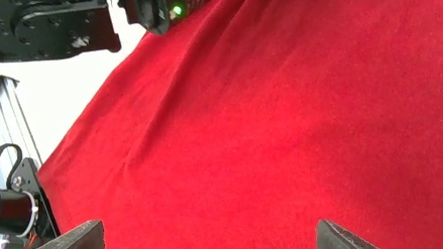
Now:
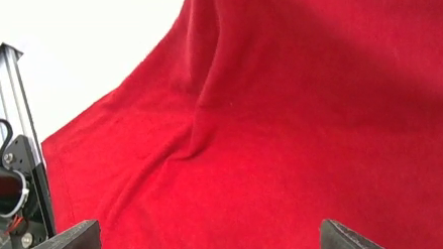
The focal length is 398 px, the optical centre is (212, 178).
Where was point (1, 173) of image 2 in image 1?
[11, 196]
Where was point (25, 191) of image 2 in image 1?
[35, 208]
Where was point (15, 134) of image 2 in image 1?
[23, 157]
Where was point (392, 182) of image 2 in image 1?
[371, 132]
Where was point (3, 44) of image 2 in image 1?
[1, 77]
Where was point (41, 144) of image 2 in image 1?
[44, 164]
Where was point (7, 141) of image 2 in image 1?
[16, 165]
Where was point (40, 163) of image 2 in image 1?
[47, 181]
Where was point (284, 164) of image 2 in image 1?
[264, 135]
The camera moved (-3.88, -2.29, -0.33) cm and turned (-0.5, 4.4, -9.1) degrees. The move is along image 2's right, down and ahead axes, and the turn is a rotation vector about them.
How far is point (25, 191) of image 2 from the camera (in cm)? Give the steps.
In image 1: (35, 208)
Lens distortion: small
With the camera's turn undone = (35, 208) rotated by (0.5, -4.4, 9.1) degrees = (-5, 174)
Parallax in x = -5 - 25 = -30 px
Pixels from centre = -5 - 212 = -217 px
Depth = (focal length × move right - pixels from centre × move ahead) / parallax = (398 × (-3.88) - (-217) × (-0.33)) / (-30) = (-1544.24 - 71.61) / (-30) = -1615.85 / (-30) = 53.9 cm
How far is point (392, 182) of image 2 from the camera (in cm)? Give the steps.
In image 1: (371, 132)
Lens distortion: small
With the camera's turn undone = (371, 132) rotated by (0.5, -4.4, 9.1) degrees = (342, 152)
Parallax in x = 342 - 392 = -50 px
Pixels from centre = 342 - 212 = 130 px
Depth = (focal length × move right - pixels from centre × move ahead) / parallax = (398 × (-3.88) - 130 × (-0.33)) / (-50) = (-1544.24 - (-42.9)) / (-50) = -1501.34 / (-50) = 30.0 cm
